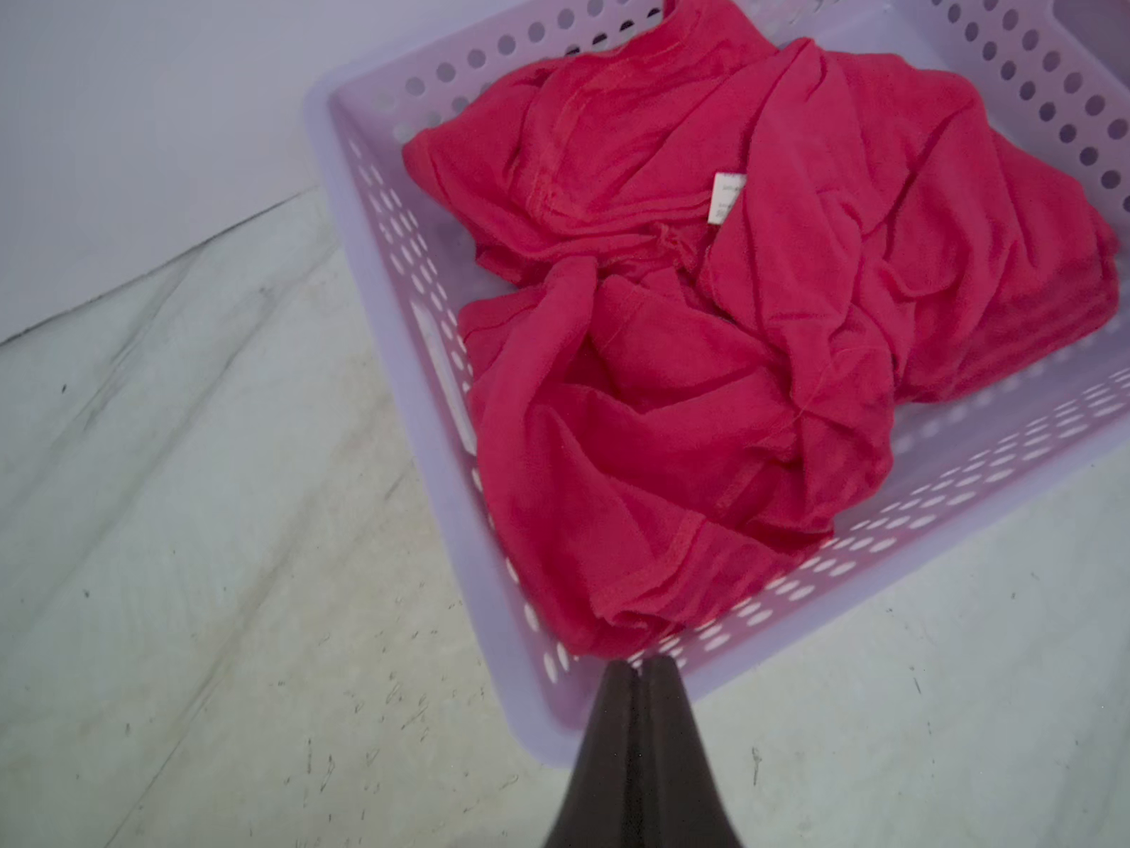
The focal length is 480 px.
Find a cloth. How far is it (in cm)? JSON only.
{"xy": [698, 363], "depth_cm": 20.4}
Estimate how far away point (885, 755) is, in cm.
19.2
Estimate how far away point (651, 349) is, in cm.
20.7
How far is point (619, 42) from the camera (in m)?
0.23
